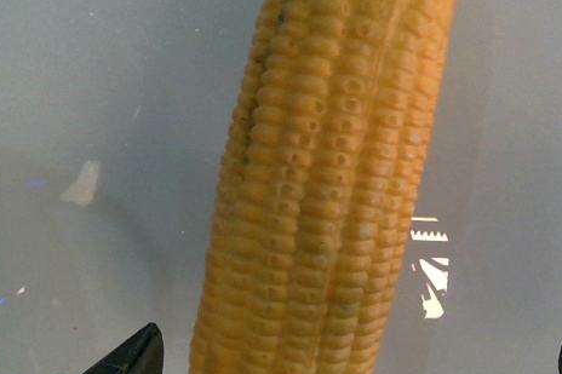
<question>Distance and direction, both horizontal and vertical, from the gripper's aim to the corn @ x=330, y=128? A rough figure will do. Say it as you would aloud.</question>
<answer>left: one centimetre, then up: four centimetres</answer>
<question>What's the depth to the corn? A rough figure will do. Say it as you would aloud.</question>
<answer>ten centimetres</answer>
